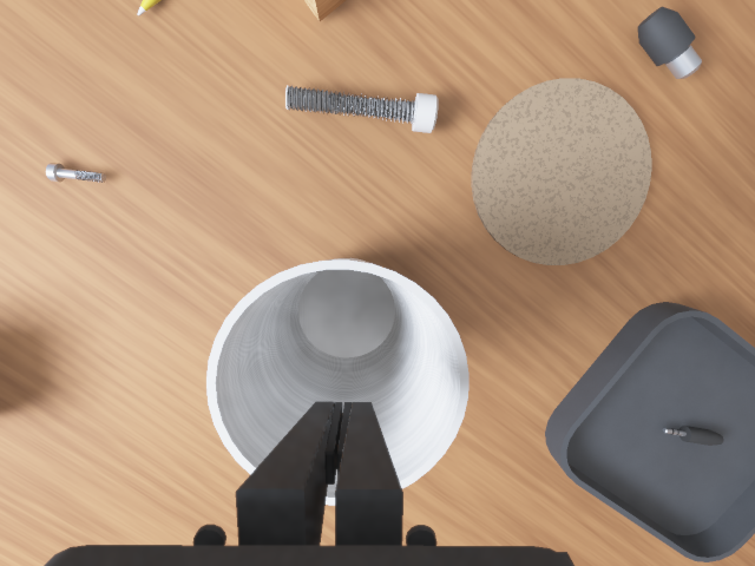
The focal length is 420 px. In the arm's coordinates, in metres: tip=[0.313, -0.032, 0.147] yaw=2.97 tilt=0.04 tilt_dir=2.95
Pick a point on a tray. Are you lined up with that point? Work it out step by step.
Tray: at (656, 462)
Going straight down, the gripper lands at: (349, 315)
Gap right in the picture: about 0.196 m
Gap up in the picture: about -0.099 m
Picture right, in the arm's axes = (cos(yaw), sin(yaw)) = (cos(2.97), sin(2.97)) = (-0.985, 0.171)
Picture up, in the arm's axes = (-sin(yaw), cos(yaw)) = (-0.171, -0.985)
Move = gap right * picture right + gap up * picture up = 0.196 * (-0.985, 0.171) + (-0.099) * (-0.171, -0.985) = (-0.176, 0.131) m
New position = tip + move = (0.313, -0.032) + (-0.176, 0.131) = (0.137, 0.099) m
Distance to move = sqrt((-0.176)^2 + 0.131^2) = 0.219 m
Lined up (within 0.02 m)? 0.219 >= 0.02, so no
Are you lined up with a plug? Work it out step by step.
Plug: at (669, 43)
Going straight down, the gripper lands at: (349, 315)
Gap right in the picture: about 0.160 m
Gap up in the picture: about 0.143 m
Picture right, in the arm's axes = (cos(yaw), sin(yaw)) = (cos(2.97), sin(2.97)) = (-0.985, 0.171)
Picture up, in the arm's axes = (-sin(yaw), cos(yaw)) = (-0.171, -0.985)
Move = gap right * picture right + gap up * picture up = 0.160 * (-0.985, 0.171) + 0.143 * (-0.171, -0.985) = (-0.182, -0.113) m
New position = tip + move = (0.313, -0.032) + (-0.182, -0.113) = (0.131, -0.145) m
Distance to move = sqrt((-0.182)^2 + (-0.113)^2) = 0.214 m
Lined up (within 0.02 m)? 0.214 >= 0.02, so no
